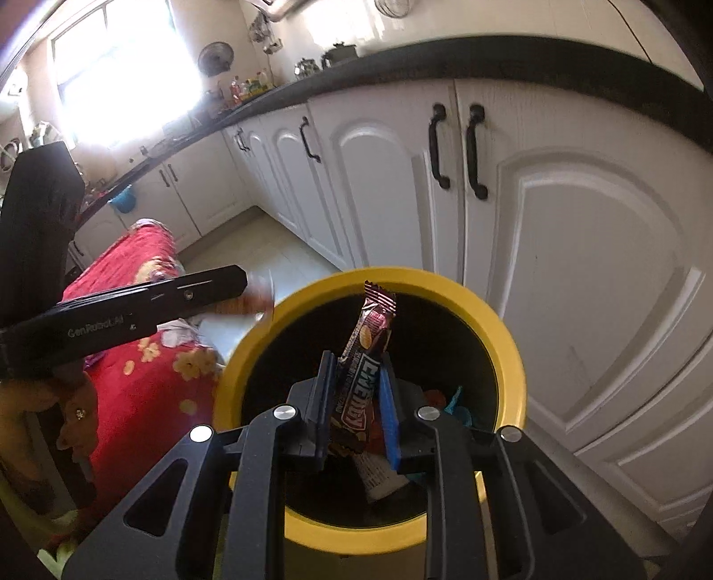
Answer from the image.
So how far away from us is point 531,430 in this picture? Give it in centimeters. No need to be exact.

48 centimeters

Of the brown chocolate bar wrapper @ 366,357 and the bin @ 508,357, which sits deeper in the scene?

the bin

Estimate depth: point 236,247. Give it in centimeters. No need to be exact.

149 centimeters

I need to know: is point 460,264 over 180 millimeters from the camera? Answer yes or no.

yes

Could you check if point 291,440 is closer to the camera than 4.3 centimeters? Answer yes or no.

no

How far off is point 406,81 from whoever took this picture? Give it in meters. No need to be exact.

0.28 meters

